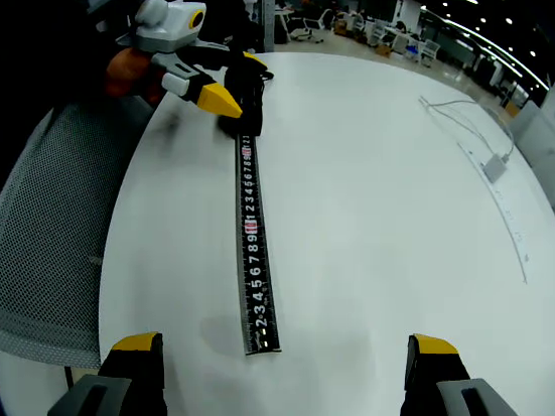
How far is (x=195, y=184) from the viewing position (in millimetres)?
210

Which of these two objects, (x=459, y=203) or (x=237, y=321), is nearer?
(x=237, y=321)

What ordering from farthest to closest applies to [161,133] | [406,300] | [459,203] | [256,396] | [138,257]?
[161,133]
[459,203]
[138,257]
[406,300]
[256,396]

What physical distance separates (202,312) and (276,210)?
10.9cm

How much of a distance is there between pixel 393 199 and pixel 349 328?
0.448ft

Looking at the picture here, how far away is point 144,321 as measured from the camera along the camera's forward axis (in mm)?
138

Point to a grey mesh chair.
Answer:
[42,237]

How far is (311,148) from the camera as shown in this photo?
0.236m

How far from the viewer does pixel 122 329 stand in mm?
131

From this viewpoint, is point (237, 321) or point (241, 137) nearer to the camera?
point (237, 321)

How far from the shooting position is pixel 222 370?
0.121 metres

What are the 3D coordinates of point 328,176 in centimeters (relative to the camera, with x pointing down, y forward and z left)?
(-3.3, 21.4, -5.3)

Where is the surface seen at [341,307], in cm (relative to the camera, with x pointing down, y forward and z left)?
(7.7, 14.7, -5.0)

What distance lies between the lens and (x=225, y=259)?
0.169 meters

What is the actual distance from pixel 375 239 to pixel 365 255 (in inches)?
0.77

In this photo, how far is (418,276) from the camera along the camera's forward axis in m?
0.156

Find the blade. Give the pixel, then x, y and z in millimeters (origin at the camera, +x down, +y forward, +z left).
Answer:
(254, 248), at (32, 167, 19)

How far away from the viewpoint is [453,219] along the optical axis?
0.187 meters

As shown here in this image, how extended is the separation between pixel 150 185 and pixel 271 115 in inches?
7.01
